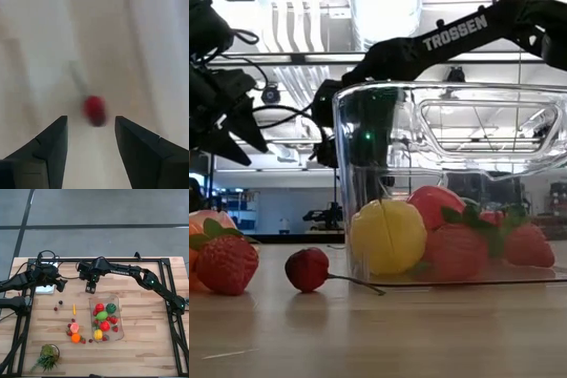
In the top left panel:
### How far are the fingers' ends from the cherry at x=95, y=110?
around 28 mm

